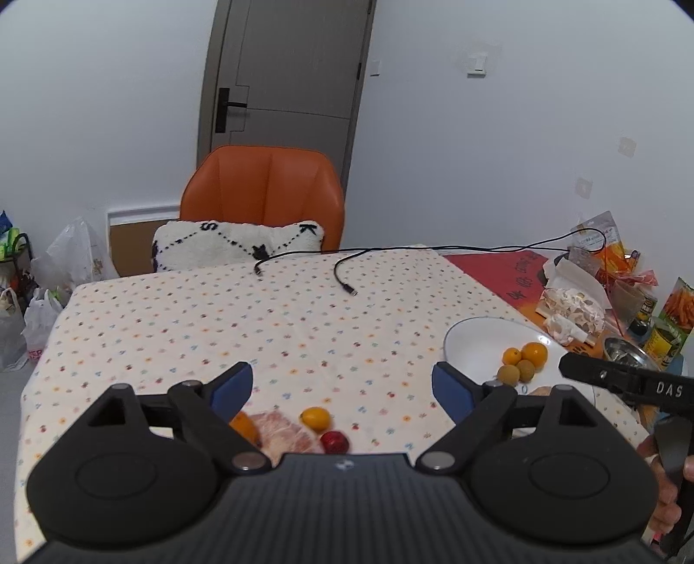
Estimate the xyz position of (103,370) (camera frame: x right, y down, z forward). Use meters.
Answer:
(-0.256, 0.085, 0.264)

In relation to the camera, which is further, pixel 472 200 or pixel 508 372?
pixel 472 200

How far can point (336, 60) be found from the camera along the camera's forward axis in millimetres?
1455

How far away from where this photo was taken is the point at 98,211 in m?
1.24

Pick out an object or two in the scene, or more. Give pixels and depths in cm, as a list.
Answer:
- small red fruit [335,441]: 23.7 cm
- dotted cream tablecloth [174,313]: 37.6 cm
- yellow kumquat [317,418]: 25.4 cm
- orange fruit [245,425]: 22.5 cm

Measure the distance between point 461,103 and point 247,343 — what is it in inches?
47.75

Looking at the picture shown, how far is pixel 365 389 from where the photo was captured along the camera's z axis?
1.047 feet

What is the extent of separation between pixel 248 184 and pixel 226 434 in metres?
0.92

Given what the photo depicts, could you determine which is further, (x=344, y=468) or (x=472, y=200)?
(x=472, y=200)

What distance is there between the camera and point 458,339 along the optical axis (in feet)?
1.21

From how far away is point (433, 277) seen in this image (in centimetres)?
58.9

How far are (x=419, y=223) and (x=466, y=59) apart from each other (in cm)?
76.8

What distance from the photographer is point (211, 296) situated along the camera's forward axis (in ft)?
1.39

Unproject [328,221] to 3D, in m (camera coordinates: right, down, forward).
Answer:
(-0.046, -0.187, 0.876)

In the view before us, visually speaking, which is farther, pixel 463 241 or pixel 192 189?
pixel 463 241

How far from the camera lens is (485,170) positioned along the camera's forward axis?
104.5 centimetres

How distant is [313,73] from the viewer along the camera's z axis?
1.44m

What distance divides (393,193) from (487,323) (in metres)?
1.24
